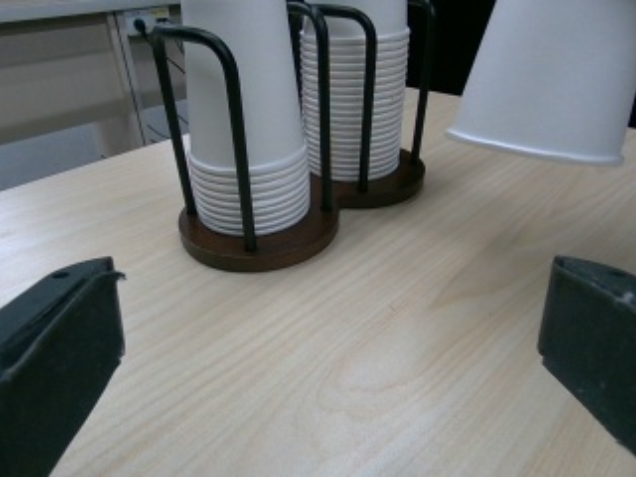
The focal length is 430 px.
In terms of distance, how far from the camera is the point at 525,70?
18.5 cm

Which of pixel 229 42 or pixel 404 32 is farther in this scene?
pixel 404 32

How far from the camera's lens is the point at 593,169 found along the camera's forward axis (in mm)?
362

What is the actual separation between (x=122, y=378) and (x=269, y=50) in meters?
0.172

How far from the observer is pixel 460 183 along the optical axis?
342 mm

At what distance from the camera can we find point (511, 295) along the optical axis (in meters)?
0.232

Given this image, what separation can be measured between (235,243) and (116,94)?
4.870ft

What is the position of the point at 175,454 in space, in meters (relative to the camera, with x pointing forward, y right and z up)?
(0.158, -0.053, -0.081)

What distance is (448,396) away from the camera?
0.180m

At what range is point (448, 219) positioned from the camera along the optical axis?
29.7 cm

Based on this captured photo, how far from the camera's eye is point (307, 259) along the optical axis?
0.848 ft

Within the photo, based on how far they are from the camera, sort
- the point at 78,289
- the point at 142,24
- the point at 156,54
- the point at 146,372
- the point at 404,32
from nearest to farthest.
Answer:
the point at 78,289, the point at 146,372, the point at 156,54, the point at 404,32, the point at 142,24

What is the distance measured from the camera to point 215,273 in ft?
0.821

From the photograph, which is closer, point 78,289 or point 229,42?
point 78,289

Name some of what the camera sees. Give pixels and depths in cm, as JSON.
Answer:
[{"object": "held paper cup", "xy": [561, 74], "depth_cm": 18.0}, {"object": "cup holder", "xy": [273, 243], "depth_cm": 25.4}]

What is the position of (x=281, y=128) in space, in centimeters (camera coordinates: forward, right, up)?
(23.7, -2.0, 6.1)

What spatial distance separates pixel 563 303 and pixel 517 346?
133 mm

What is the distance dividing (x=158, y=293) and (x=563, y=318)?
0.204 metres
